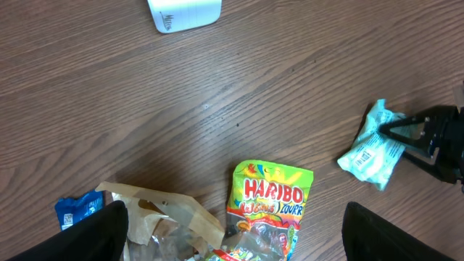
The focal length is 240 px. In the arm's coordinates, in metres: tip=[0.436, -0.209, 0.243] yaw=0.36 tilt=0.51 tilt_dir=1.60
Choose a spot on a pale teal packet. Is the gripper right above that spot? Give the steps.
Pale teal packet: pixel (371, 159)
Going straight down, the gripper lands at: (201, 158)
Offset right in the image: about 0.253 m
Offset up in the image: about 0.000 m
Image right, in the arm's axes = (cos(yaw), sin(yaw)) = (cos(0.36), sin(0.36)) = (0.936, 0.352)
Image up, in the arm's axes = (-sin(yaw), cos(yaw)) = (-0.352, 0.936)
Move = offset right * image right + offset up * image up = 0.253 * (0.936, 0.352) + 0.000 * (-0.352, 0.936) = (0.237, 0.089) m
Goal = tip + move = (0.436, -0.209) + (0.237, 0.089) = (0.673, -0.120) m
Length of the move = sqrt(0.237^2 + 0.089^2) = 0.253 m
Lined up (within 0.02 m)? 0.253 >= 0.02, so no
